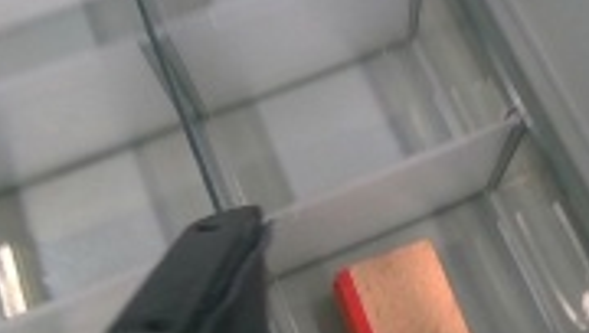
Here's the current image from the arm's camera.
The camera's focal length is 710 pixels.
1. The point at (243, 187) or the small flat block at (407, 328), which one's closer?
The small flat block at (407, 328).
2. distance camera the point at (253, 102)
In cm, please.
19 cm.
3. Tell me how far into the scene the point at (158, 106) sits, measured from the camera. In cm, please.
18 cm.
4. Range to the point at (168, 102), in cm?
18 cm.
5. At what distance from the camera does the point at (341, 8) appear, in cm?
17 cm.
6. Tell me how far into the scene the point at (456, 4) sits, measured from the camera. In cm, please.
16 cm.
